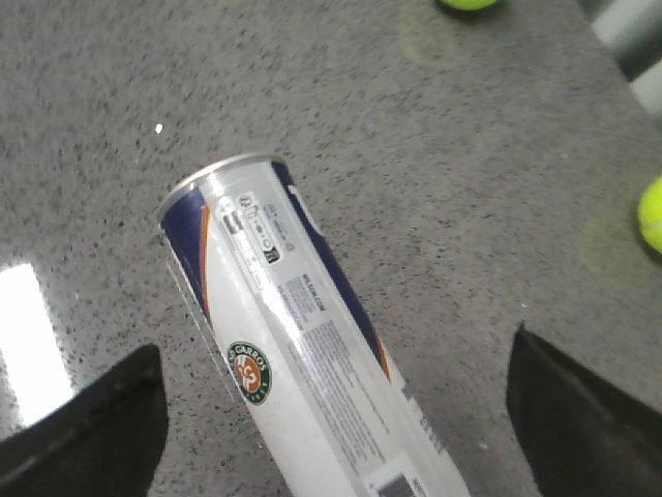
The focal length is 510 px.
Query: Tell me whether the ball at (649, 212) is left or right of the end effector. Answer in JSON.
Result: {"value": "right"}
Query: Approach-axis distance from fingertips to the ball at (649, 212), please. (in cm) Answer in JSON.
Result: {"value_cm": 23.5}
